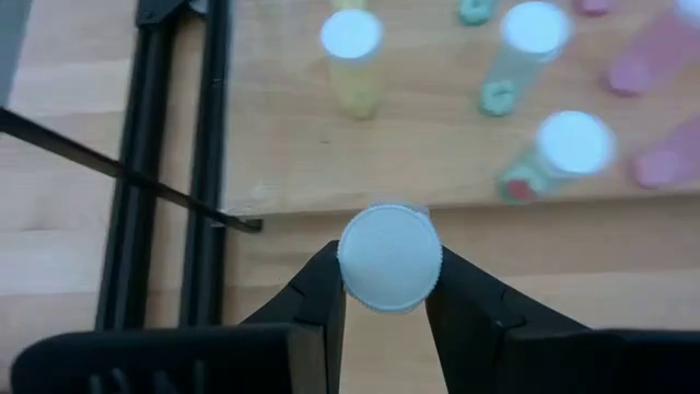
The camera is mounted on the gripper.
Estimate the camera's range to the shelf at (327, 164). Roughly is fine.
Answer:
21 centimeters
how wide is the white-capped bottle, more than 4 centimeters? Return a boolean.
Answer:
False
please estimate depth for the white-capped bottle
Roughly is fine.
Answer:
9 centimeters
